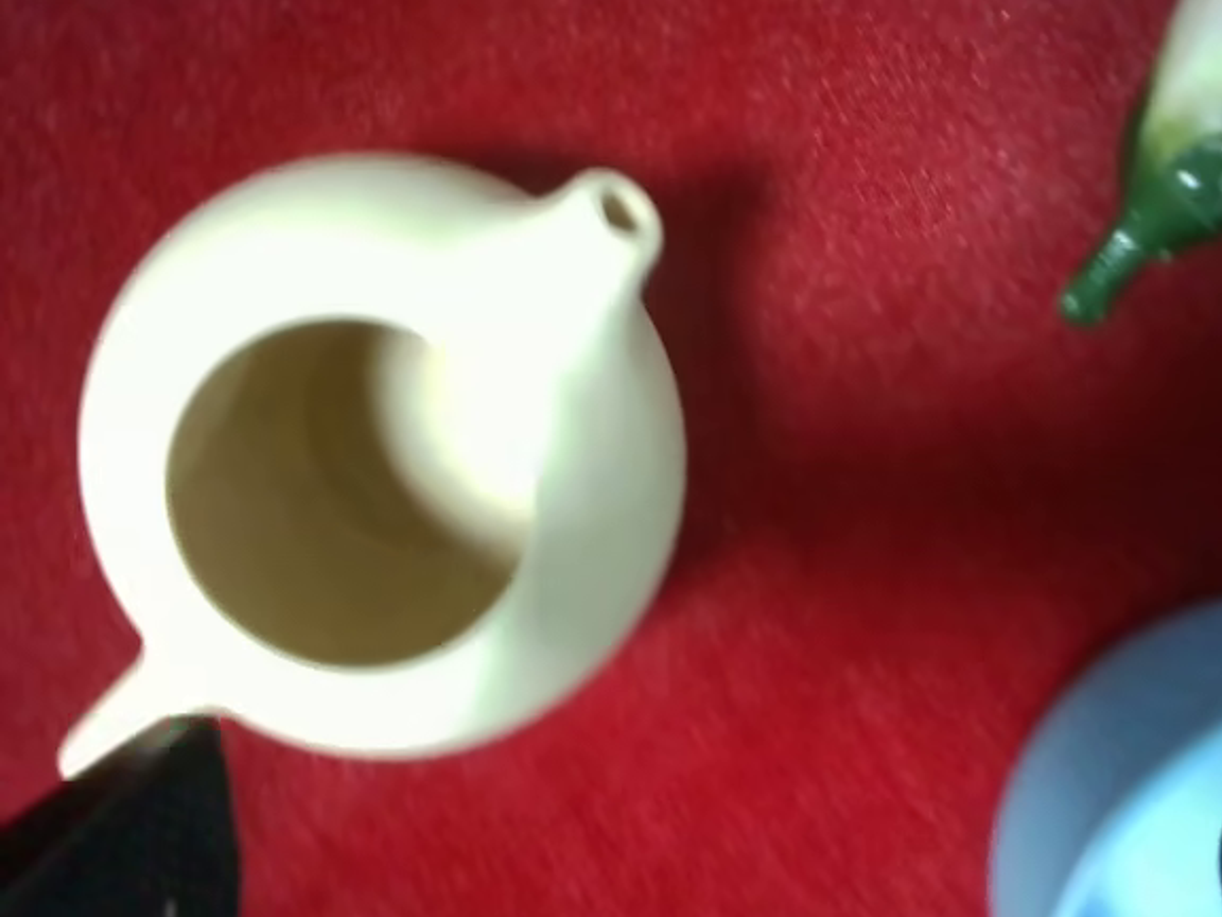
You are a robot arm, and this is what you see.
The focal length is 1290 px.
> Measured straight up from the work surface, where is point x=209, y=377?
Approx. 5.7 cm.
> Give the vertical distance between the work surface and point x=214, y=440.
Approx. 4.7 cm.
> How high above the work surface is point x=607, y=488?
Approx. 5.3 cm.
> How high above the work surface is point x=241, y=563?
Approx. 5.0 cm.
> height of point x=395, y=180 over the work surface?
Approx. 4.6 cm.
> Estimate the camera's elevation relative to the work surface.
Approx. 23.0 cm.
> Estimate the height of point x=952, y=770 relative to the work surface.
Approx. 0.0 cm.
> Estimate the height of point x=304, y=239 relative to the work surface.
Approx. 5.4 cm.
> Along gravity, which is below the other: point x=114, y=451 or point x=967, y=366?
Point x=967, y=366.
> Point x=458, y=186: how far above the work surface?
Approx. 4.4 cm.
